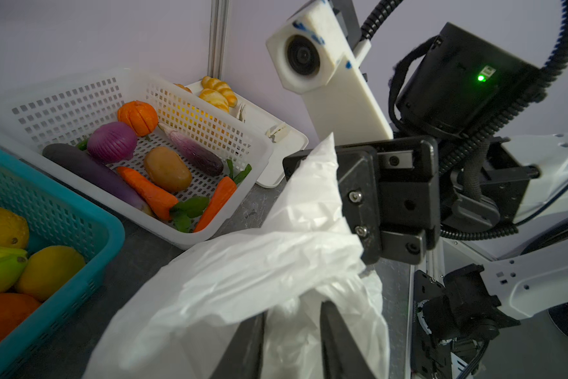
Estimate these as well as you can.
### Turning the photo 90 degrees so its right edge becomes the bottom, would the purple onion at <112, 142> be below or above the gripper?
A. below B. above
B

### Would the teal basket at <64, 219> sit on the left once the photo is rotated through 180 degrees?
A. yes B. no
B

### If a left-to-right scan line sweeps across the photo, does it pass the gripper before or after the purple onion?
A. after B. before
A

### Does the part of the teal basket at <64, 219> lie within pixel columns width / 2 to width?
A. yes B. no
B

